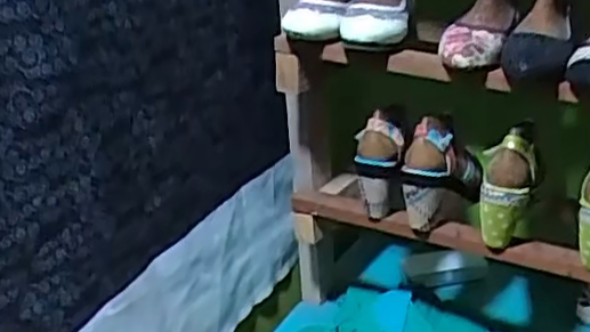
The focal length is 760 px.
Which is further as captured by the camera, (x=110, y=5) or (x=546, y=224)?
(x=546, y=224)

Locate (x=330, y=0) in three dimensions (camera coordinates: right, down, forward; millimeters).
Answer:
(48, -223, 1025)

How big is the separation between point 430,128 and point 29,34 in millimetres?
522

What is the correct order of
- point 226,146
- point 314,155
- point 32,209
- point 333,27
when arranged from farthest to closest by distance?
point 314,155, point 226,146, point 333,27, point 32,209

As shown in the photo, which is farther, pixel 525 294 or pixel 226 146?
pixel 525 294

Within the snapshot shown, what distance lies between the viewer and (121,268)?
96.5 cm

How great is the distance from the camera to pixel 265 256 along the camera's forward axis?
1.30m

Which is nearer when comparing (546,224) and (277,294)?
(546,224)

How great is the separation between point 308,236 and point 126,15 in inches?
17.86

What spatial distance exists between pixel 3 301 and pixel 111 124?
0.22 meters

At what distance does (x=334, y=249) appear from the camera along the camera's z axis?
1.39 metres

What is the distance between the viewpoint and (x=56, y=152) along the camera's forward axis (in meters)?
0.83

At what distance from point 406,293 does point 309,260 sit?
0.18 meters

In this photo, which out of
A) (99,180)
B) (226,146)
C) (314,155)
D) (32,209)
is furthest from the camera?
(314,155)

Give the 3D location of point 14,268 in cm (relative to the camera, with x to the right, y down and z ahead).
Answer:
(-28.9, 10.6, 80.5)

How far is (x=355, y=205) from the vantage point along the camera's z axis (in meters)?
1.11

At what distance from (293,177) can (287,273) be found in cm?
19.2

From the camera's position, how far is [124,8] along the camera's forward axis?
87.5 centimetres

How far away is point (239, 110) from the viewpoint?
1.10 meters

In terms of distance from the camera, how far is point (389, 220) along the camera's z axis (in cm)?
110.7

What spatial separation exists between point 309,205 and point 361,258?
0.34 m

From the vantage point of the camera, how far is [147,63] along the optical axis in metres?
0.92

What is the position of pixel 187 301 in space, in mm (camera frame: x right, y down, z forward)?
(-155, 197, 1111)
